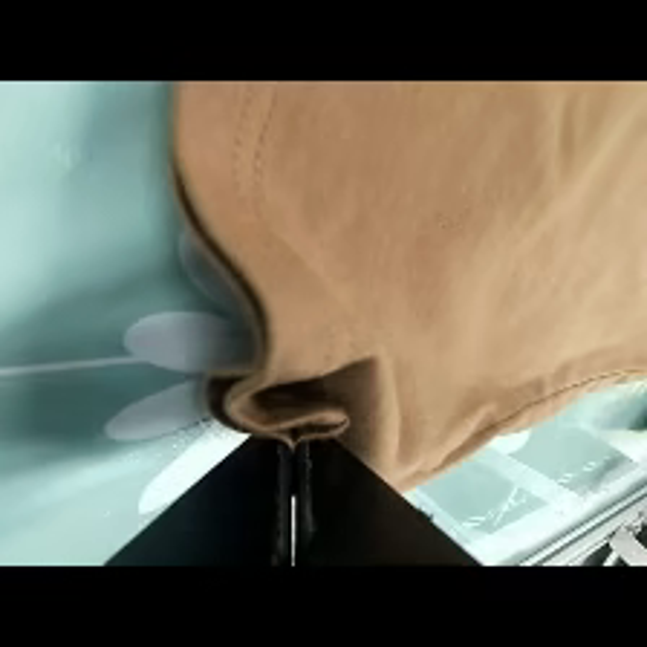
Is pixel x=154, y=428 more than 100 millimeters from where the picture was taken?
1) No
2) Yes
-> 2) Yes
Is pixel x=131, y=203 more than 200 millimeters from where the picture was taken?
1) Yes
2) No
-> 2) No
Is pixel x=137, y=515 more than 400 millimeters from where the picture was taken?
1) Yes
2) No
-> 2) No
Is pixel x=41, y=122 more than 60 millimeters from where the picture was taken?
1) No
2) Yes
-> 2) Yes
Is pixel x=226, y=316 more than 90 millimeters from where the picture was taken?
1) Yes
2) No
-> 1) Yes
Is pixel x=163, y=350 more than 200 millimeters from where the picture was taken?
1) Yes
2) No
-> 2) No
